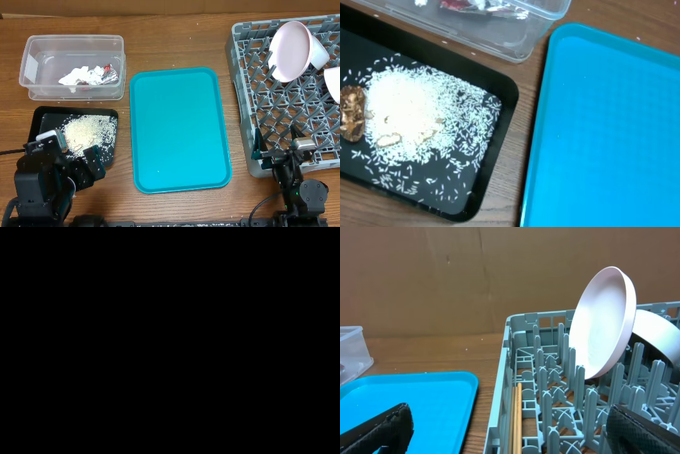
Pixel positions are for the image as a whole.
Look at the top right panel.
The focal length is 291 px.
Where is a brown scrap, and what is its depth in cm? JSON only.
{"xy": [351, 112], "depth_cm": 32.3}
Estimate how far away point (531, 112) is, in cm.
39.7
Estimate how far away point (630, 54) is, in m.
0.456
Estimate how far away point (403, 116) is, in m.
0.354
